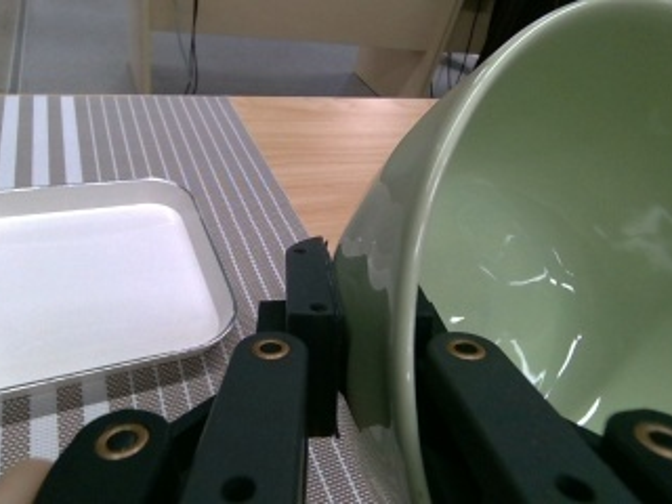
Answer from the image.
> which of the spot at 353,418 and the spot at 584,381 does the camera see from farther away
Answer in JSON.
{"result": "spot at 584,381"}
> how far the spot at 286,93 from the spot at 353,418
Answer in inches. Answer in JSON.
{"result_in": 84.9}
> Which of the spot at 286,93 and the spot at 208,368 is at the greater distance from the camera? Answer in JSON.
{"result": "spot at 286,93"}
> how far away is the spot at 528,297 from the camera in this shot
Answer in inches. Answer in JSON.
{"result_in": 6.7}
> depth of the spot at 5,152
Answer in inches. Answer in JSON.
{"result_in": 12.9}
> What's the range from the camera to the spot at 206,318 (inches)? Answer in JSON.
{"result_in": 10.4}
